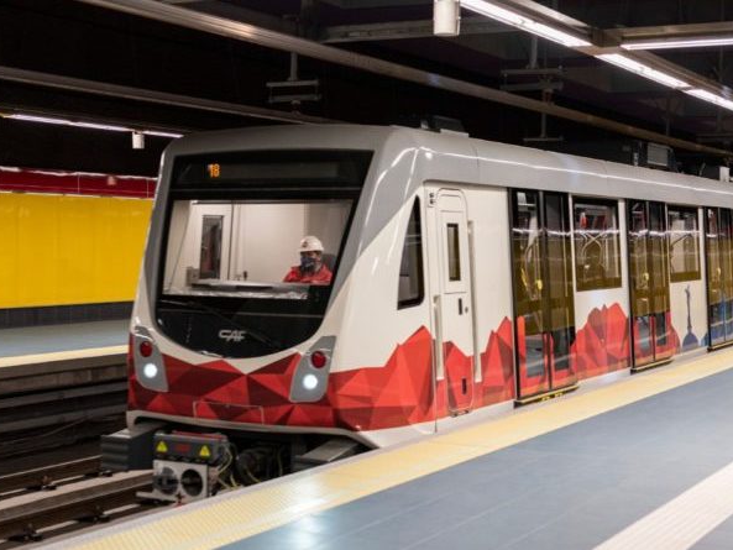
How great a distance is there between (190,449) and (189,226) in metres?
1.62

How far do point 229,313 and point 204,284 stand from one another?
14.8 inches

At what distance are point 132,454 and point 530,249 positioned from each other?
3.80 metres

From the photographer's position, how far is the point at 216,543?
5637 millimetres

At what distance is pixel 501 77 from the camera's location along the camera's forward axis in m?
26.3

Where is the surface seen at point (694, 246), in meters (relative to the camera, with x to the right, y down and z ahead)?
(4.10, -0.36, 15.27)

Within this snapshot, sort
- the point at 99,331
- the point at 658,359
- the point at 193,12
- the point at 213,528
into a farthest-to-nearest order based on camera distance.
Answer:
the point at 99,331, the point at 658,359, the point at 193,12, the point at 213,528

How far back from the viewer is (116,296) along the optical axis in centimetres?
2462

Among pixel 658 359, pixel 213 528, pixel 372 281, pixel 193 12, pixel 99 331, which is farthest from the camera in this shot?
pixel 99 331

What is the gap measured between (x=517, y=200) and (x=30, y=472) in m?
5.44

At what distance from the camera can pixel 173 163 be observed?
28.8ft

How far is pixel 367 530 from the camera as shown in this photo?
5.90 m

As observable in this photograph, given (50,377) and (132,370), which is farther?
(50,377)

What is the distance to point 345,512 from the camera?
247 inches

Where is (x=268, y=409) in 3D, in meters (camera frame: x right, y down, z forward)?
(-0.64, 0.89, 7.93)

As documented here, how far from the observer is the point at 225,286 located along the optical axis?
27.3 ft

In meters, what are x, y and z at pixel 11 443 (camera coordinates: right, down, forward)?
(-4.15, 1.97, 13.98)

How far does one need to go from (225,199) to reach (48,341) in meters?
11.6

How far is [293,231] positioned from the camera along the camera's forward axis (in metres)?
8.21

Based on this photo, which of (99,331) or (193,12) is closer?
(193,12)

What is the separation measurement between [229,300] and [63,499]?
343 centimetres

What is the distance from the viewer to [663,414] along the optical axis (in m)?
9.67

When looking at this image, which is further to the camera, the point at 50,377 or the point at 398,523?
the point at 50,377
